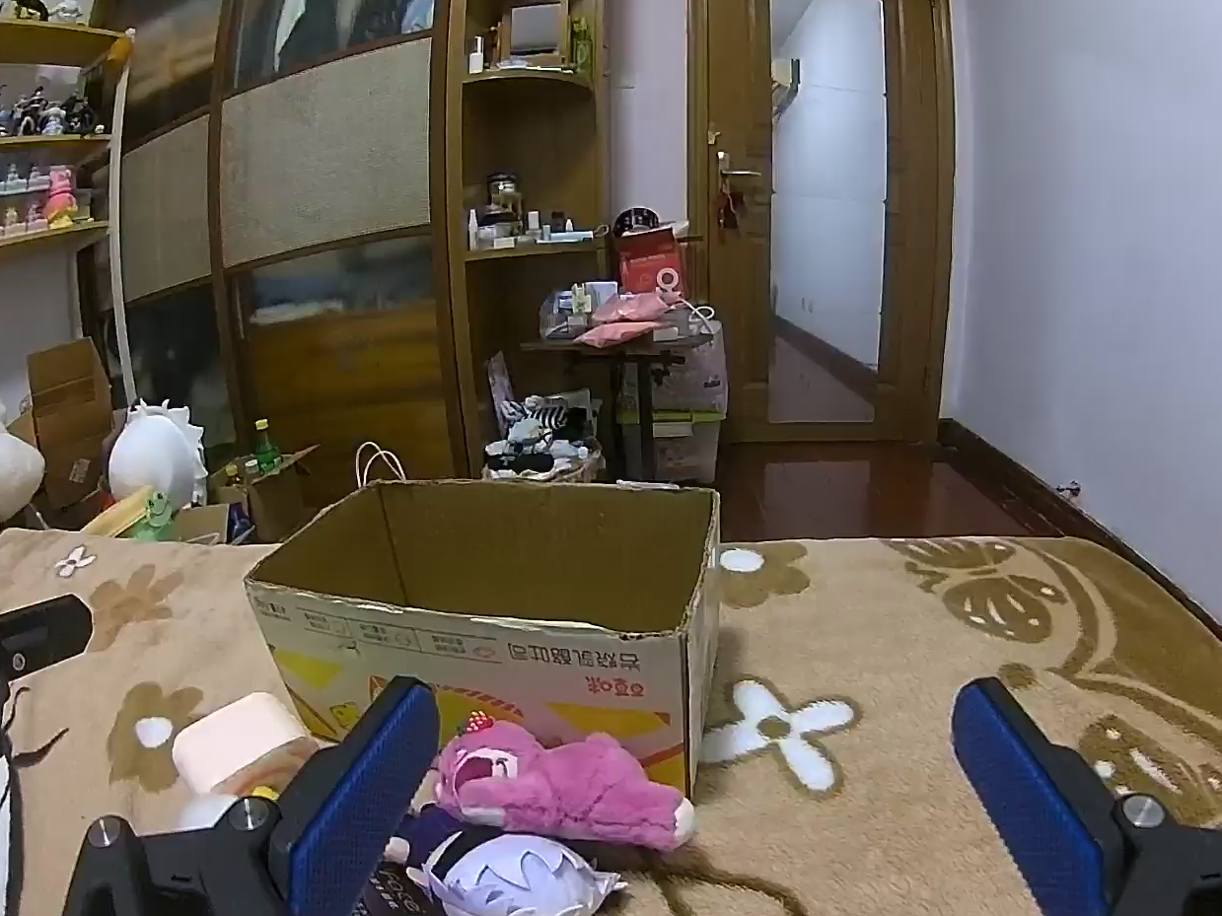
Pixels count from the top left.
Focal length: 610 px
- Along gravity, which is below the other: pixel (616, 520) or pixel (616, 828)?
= pixel (616, 828)
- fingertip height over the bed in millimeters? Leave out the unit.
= 158
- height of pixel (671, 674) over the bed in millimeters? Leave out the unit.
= 85
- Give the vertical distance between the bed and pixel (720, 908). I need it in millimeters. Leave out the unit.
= 0
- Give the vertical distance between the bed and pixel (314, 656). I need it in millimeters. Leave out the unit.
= 69
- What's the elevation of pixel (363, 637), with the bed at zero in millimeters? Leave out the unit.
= 89
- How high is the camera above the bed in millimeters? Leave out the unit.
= 245
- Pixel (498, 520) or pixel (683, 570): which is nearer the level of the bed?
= pixel (683, 570)
